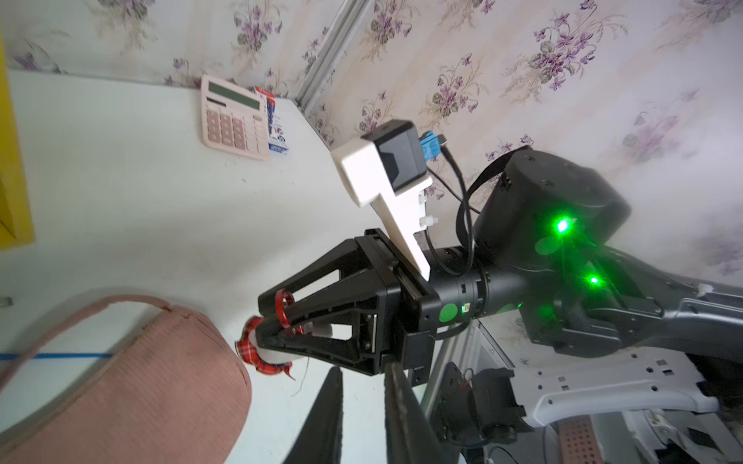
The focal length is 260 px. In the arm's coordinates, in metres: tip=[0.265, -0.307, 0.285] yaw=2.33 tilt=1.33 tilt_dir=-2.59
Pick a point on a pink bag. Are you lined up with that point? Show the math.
Pink bag: at (161, 408)
Going straight down, the gripper lands at: (189, 452)
Offset right in the image ≈ -0.036 m
Offset up in the image ≈ 0.026 m
Image right, in the arm's axes = (cos(yaw), sin(yaw)) = (cos(2.33), sin(2.33)) = (-0.688, 0.725)
Image up, in the arm's axes = (-sin(yaw), cos(yaw)) = (-0.725, -0.688)
Move = offset right * image right + offset up * image up = -0.036 * (-0.688, 0.725) + 0.026 * (-0.725, -0.688) = (0.006, -0.044) m
Goal = tip + move = (0.265, -0.307) + (0.006, -0.044) = (0.271, -0.351) m
Length of the move = sqrt(0.006^2 + (-0.044)^2) = 0.044 m
Lined up (within 0.02 m)? 0.044 >= 0.02, so no
